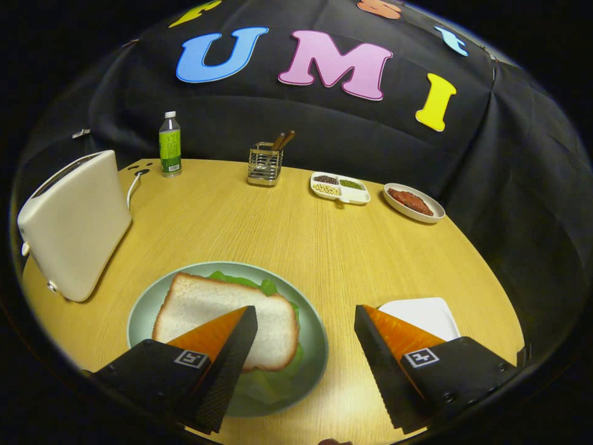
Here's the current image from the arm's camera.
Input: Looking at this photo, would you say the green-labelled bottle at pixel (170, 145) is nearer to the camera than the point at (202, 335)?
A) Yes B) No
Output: B
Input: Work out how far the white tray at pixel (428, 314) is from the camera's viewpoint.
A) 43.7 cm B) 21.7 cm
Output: B
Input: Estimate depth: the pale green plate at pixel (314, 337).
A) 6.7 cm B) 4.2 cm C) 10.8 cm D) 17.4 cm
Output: D
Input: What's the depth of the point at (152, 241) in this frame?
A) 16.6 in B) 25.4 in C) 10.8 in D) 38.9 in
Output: C
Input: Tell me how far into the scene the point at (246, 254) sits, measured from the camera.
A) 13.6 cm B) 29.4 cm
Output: B
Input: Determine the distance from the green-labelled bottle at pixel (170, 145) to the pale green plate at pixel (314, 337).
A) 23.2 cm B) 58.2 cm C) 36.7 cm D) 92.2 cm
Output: B
